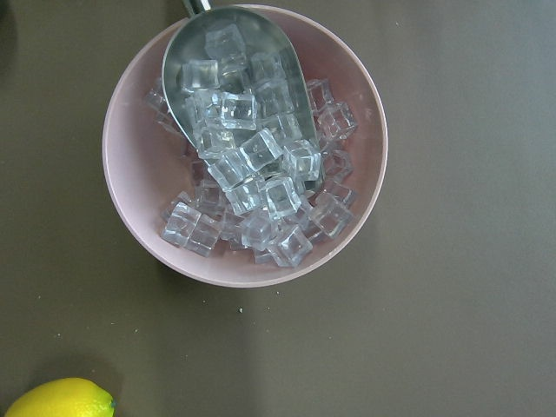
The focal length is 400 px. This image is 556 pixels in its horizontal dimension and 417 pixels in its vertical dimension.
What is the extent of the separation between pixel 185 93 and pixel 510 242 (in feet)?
1.011

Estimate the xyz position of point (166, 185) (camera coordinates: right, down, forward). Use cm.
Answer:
(-9.6, -1.8, 34.2)

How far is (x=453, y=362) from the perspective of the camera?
358 millimetres

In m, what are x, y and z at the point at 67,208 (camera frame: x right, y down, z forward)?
(-0.201, 0.001, 0.381)

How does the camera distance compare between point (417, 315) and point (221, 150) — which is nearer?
point (221, 150)

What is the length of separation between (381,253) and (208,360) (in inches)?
7.31

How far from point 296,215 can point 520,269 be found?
8.73 inches

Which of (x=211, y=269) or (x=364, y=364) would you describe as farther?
(x=364, y=364)

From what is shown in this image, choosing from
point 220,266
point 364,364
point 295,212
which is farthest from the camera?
point 364,364

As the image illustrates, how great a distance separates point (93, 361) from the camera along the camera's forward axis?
14.56 inches

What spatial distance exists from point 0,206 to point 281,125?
0.290 meters

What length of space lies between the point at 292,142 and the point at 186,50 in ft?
0.325

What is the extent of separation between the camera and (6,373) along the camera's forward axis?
0.372 m

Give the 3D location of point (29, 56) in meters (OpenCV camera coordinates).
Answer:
(-0.245, -0.148, 0.393)

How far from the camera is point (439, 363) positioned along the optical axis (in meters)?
0.358

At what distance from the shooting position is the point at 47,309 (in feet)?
1.230

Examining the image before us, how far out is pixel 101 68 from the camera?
0.389 metres

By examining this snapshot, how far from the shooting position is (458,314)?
36.0 cm

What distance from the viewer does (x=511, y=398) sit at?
1.161ft

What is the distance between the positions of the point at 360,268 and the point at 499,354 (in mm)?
144

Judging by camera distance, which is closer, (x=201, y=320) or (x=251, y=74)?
(x=251, y=74)

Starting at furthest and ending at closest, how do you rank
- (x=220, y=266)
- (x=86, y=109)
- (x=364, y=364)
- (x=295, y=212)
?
(x=86, y=109) > (x=364, y=364) > (x=220, y=266) > (x=295, y=212)

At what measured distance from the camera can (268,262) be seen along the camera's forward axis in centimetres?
31.3
